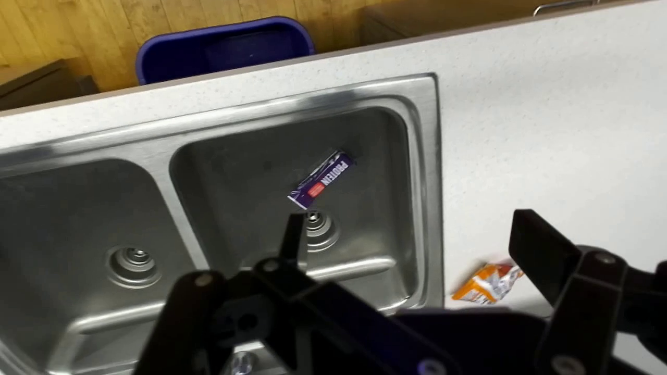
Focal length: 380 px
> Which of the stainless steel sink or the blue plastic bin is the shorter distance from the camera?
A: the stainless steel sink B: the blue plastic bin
A
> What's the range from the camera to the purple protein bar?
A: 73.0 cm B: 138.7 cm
A
